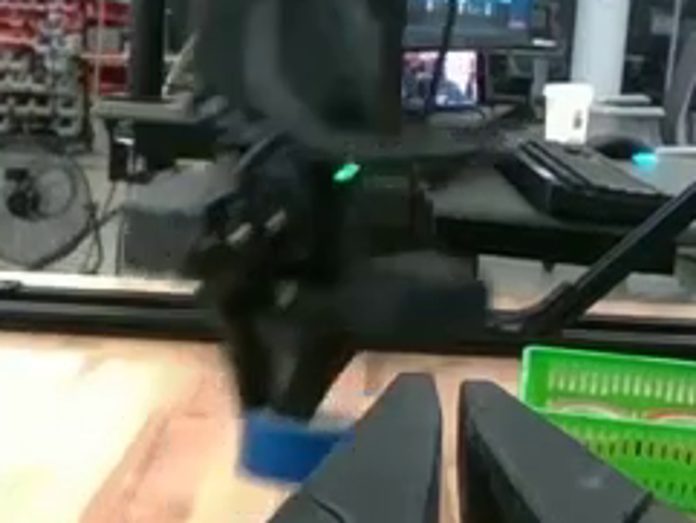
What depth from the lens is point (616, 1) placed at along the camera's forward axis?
4.386m

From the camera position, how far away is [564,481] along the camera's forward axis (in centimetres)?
7.8

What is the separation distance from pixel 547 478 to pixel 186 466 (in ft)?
1.848

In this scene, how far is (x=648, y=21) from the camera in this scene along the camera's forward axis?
443.6 centimetres

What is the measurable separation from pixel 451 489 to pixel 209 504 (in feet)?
0.501

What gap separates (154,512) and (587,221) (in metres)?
0.753

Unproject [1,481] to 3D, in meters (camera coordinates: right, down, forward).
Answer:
(-0.215, 0.136, 0.584)

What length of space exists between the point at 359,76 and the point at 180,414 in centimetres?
40.9

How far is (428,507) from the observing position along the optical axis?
76 millimetres

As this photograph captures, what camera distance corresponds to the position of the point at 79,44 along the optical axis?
4.126 metres

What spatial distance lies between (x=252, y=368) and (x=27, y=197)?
340.8 cm

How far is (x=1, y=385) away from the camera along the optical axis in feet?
2.427

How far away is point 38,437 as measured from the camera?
2.125 feet

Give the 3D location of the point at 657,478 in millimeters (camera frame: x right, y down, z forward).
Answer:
(194, 136, 583)

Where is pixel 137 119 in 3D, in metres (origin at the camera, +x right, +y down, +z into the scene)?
(-0.271, -0.183, 1.209)

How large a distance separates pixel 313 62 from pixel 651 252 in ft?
1.942

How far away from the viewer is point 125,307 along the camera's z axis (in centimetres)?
91.7

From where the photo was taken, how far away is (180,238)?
1.235 feet
